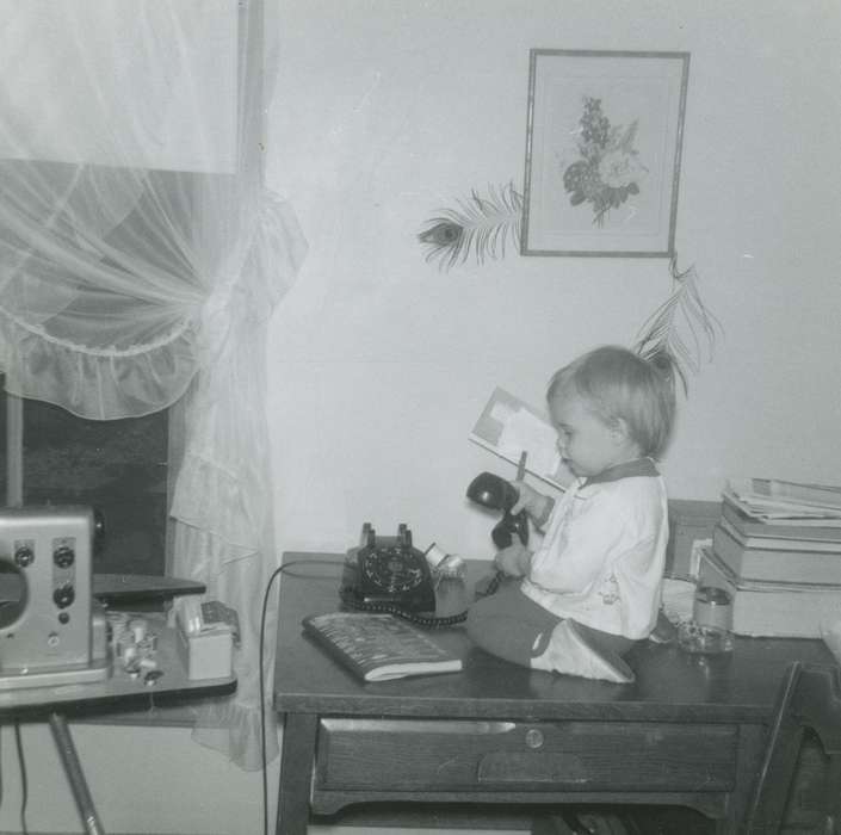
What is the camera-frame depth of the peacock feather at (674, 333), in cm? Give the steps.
Edges: (675, 255), (688, 393)
Actual size parallel to the image plane ~ 29.8 cm
Size in pixels = sqrt((688 - 675)**2 + (393 - 255)**2) = 139 px
Focal length ~ 1100 px
Distance = focal length * actual size / size in pixels = 1100 * 29.8 / 139 = 235.8 cm
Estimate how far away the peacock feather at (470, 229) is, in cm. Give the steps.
Edges: (417, 237), (522, 216)
Actual size parallel to the image plane ~ 22.5 cm
Size in pixels = sqrt((522 - 417)**2 + (237 - 216)**2) = 107 px
Distance = focal length * actual size / size in pixels = 1100 * 22.5 / 107 = 231.3 cm
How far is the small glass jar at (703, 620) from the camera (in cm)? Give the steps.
Edges: (705, 586), (705, 654)
Actual size parallel to the image plane ~ 12.3 cm
Size in pixels = 654 - 586 = 68 px
Distance = focal length * actual size / size in pixels = 1100 * 12.3 / 68 = 199.0 cm
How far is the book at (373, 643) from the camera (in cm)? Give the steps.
Edges: (303, 621), (462, 667)
Actual size parallel to the image plane ~ 26.8 cm
Size in pixels = sqrt((462 - 303)**2 + (667 - 621)**2) = 166 px
Distance = focal length * actual size / size in pixels = 1100 * 26.8 / 166 = 177.6 cm
